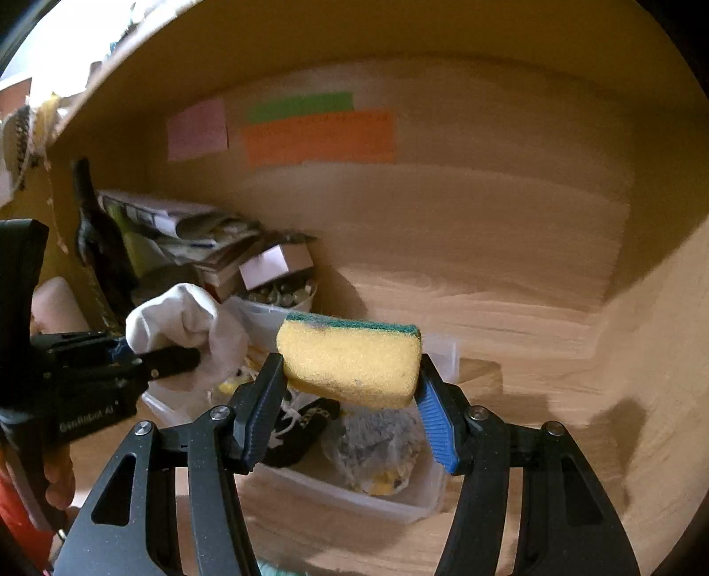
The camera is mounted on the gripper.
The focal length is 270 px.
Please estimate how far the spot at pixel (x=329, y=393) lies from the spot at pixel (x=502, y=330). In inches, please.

12.9

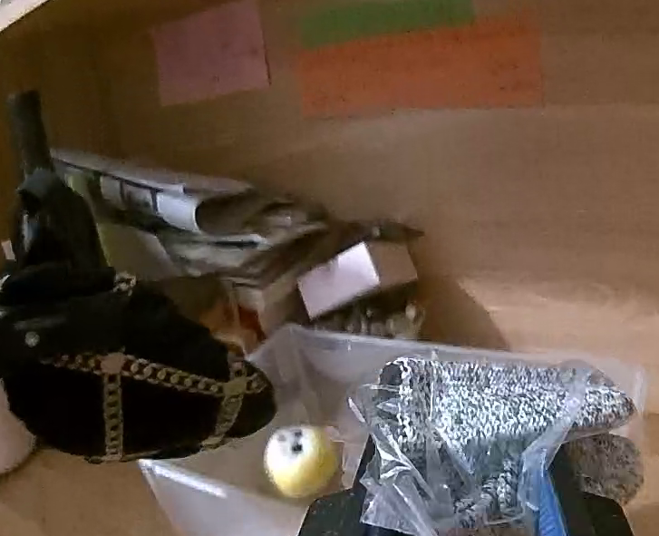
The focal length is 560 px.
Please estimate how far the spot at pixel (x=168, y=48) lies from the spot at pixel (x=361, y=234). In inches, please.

11.4

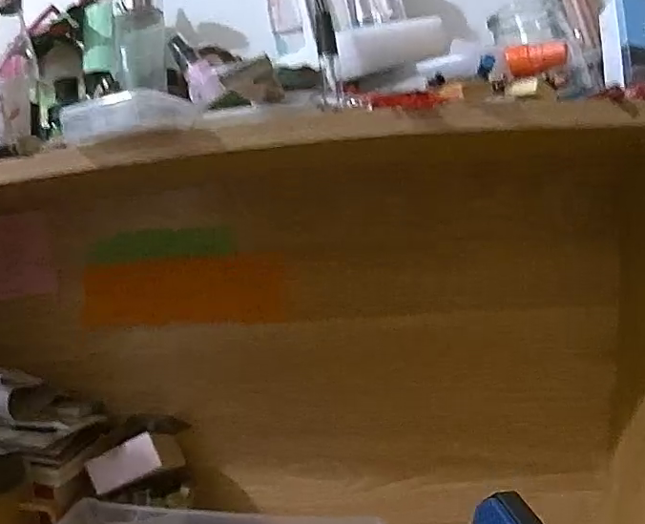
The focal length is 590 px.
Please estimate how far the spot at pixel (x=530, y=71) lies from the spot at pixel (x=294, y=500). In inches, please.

17.2

